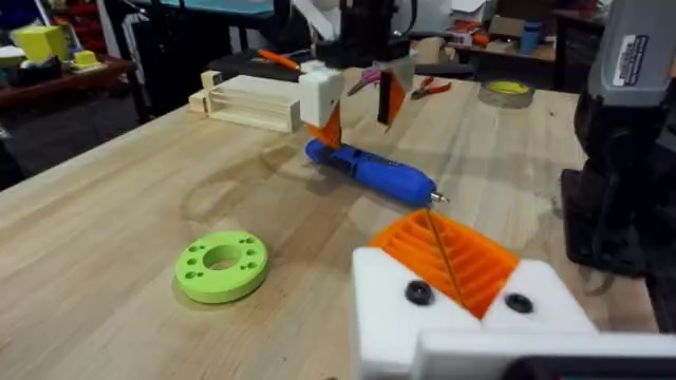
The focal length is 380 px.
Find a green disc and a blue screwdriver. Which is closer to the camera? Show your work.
Green disc: pixel (222, 265), depth ≈ 39.8 cm
Blue screwdriver: pixel (391, 177), depth ≈ 47.9 cm
Compare the depths: 39.8 < 47.9
Closer: green disc
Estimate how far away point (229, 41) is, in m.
2.20
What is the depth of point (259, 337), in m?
0.33
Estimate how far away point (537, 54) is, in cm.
196.5
